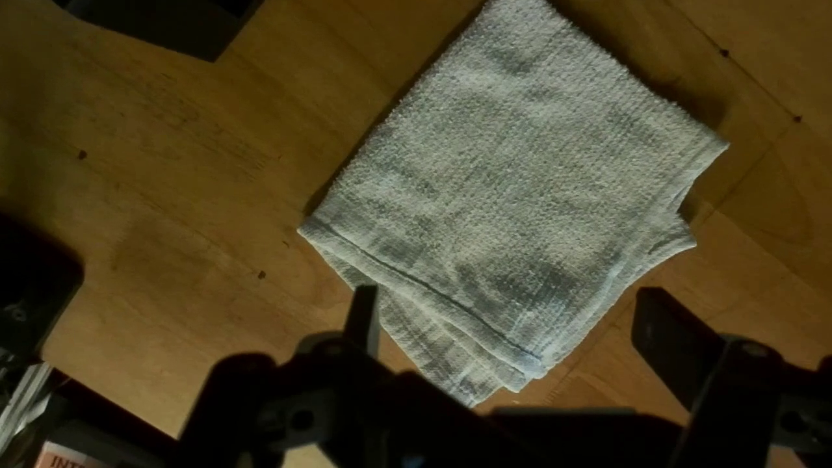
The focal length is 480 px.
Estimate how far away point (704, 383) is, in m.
0.10
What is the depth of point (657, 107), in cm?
30.4
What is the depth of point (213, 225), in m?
0.33
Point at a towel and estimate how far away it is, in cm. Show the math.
Position in the image: (501, 203)
Edge pixels: (396, 342), (632, 76)
Span in pixels = √((632 - 396)² + (342 - 76)²) = 356 px
Actual span ≈ 23.2 cm
Depth = focal length × actual span / span in pixels = 480 × 23.2 / 356 = 31.3 cm
